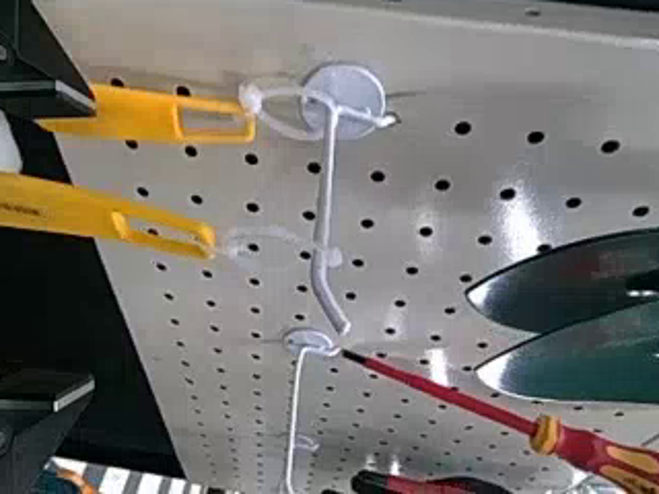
Question: How much distance lies between point (347, 293) and point (194, 81), point to point?
a) 0.071 metres
b) 0.144 metres
Answer: b)

Question: what depth is point (194, 81) at
a) 0.117 metres
b) 0.178 metres
Answer: b)

Question: Q: distance between point (112, 305) and point (515, 231)?
a) 0.190 metres
b) 0.288 metres
c) 0.436 metres
d) 0.660 metres
Answer: b)

